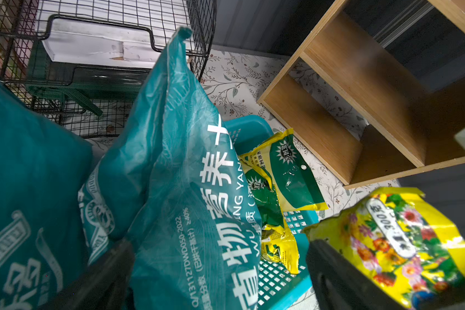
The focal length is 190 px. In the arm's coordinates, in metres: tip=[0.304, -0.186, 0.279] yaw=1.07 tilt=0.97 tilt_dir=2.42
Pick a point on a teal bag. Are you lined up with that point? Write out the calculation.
Teal bag: pixel (21, 163)
Spot straight below the gripper: (201, 247)
Offset right in the image ≈ -0.093 m
Offset up in the image ≈ 0.033 m
Image right, in the arm's axes = (cos(yaw), sin(yaw)) = (cos(1.07), sin(1.07)) = (0.480, 0.877)
Image up, in the arm's axes = (-sin(yaw), cos(yaw)) = (-0.877, 0.480)
Move = offset right × image right + offset up × image up = -0.093 × (0.480, 0.877) + 0.033 × (-0.877, 0.480) = (-0.074, -0.066) m
Target = tip + move = (0.304, -0.186) + (-0.074, -0.066) = (0.230, -0.252) m
Length of the move = √((-0.074)² + (-0.066)²) = 0.099 m
Lined up (within 0.02 m)? 0.099 ≥ 0.02, so no
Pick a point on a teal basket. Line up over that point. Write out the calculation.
Teal basket: pixel (281, 286)
Spot straight below the gripper: (201, 247)
Offset right in the image ≈ 0.151 m
Offset up in the image ≈ -0.051 m
Image right, in the arm's axes = (cos(yaw), sin(yaw)) = (cos(1.07), sin(1.07)) = (0.480, 0.877)
Image up, in the arm's axes = (-sin(yaw), cos(yaw)) = (-0.877, 0.480)
Move = offset right × image right + offset up × image up = 0.151 × (0.480, 0.877) + (-0.051) × (-0.877, 0.480) = (0.117, 0.108) m
Target = tip + move = (0.304, -0.186) + (0.117, 0.108) = (0.421, -0.078) m
Length of the move = √(0.117² + 0.108²) = 0.159 m
Already lined up (within 0.02 m)? 0.159 ≥ 0.02, so no
